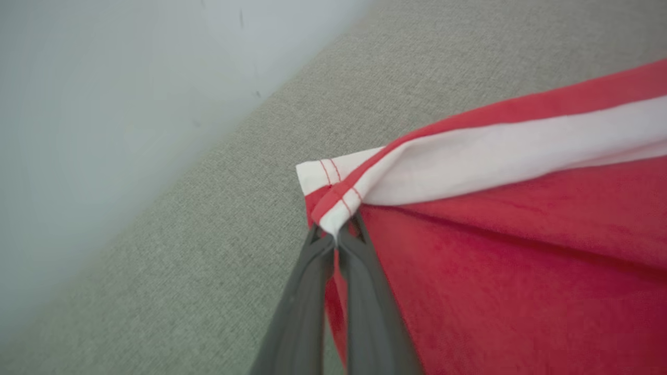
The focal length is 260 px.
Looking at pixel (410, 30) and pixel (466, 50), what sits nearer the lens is pixel (466, 50).
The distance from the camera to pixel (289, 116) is 15.1 centimetres.
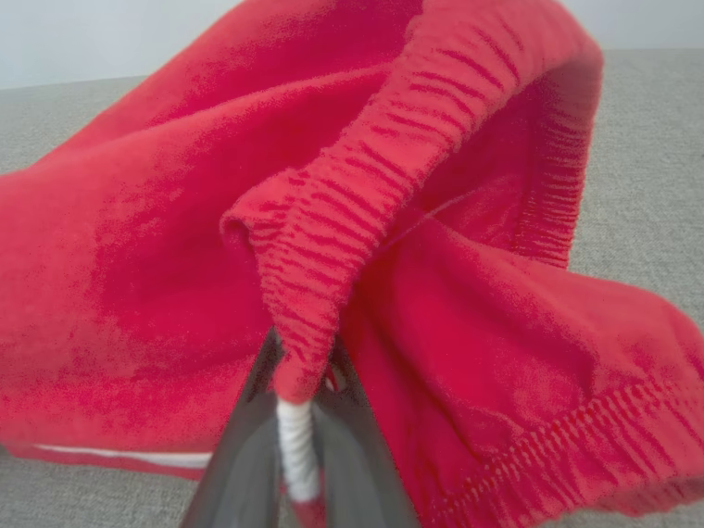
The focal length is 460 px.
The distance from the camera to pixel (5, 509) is 11.7 centimetres.
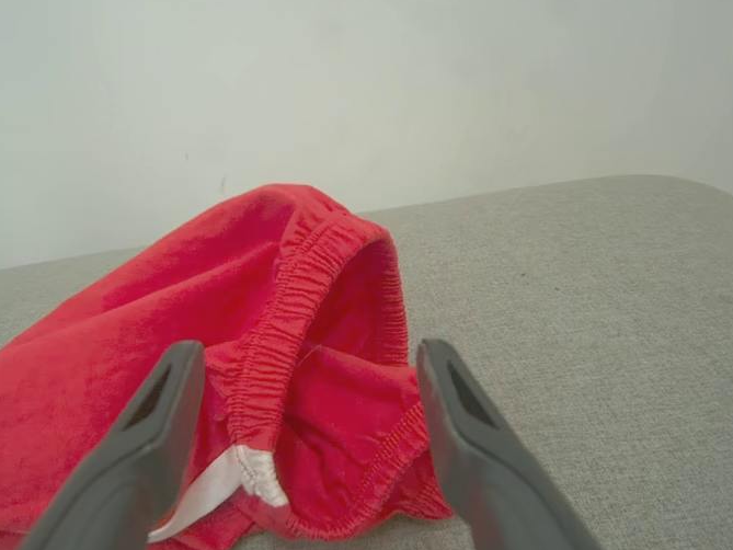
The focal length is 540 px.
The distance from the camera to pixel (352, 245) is 19.7 centimetres.
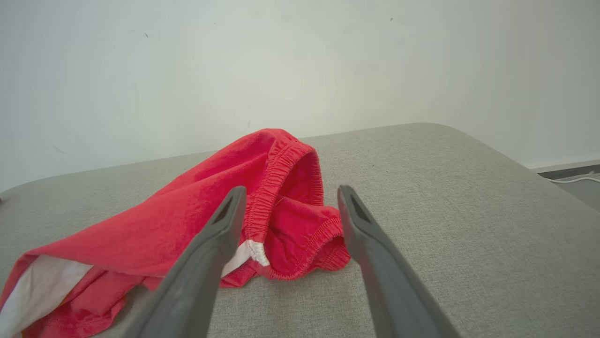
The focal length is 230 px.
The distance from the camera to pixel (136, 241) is 16.6 centimetres.
